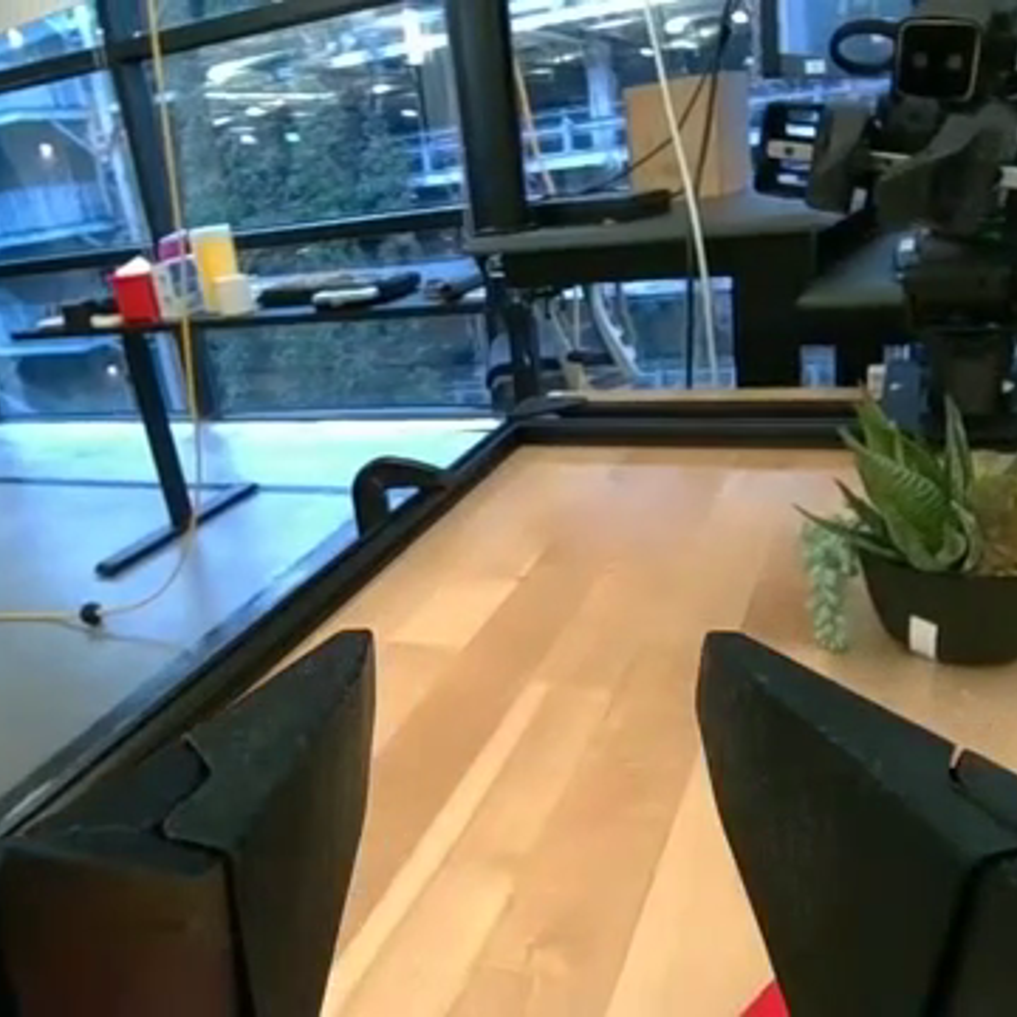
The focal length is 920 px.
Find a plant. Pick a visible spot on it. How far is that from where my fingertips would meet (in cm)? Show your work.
Where the fingertips would meet: pixel (545, 678), depth ≈ 11.0 cm
Plant: pixel (950, 509), depth ≈ 38.7 cm
Forward = object depth − fingertip depth = 38.7 − 11.0 = 27.7 cm
Right of the fingertips ≈ 19.9 cm
Down from the fingertips ≈ -2.3 cm
Distance = √(forward² + right² + down²) = √(27.7² + 19.9² + (-2.3)²) = 34.2 cm
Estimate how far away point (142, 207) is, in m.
3.404
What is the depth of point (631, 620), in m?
0.516
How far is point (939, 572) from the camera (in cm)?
40.0
